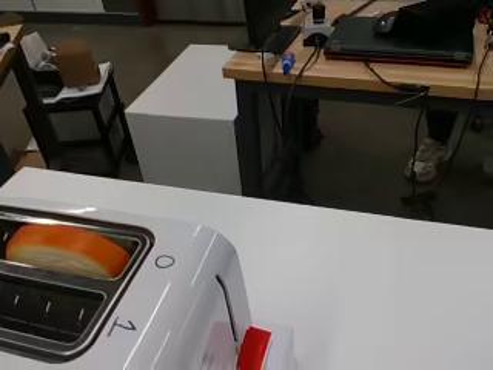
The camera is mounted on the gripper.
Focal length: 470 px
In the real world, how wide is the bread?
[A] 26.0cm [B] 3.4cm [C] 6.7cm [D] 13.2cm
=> [B]
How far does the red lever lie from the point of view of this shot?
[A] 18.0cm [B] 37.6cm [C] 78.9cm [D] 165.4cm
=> [B]
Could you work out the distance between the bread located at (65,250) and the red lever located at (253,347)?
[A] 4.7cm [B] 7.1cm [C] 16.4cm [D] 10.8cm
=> [C]
